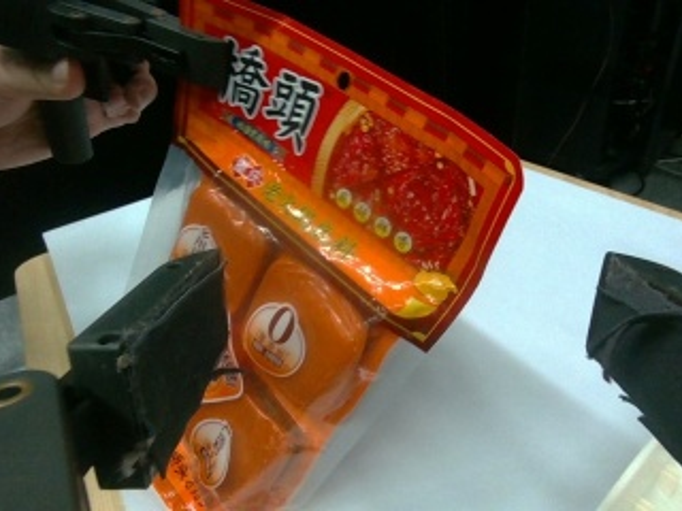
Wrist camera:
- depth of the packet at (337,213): 21 cm
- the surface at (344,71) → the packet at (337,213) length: 6 cm
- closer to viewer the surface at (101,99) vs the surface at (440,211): The surface at (440,211)
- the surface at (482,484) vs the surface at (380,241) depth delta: 5 cm
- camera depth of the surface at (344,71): 19 cm
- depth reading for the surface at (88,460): 7 cm
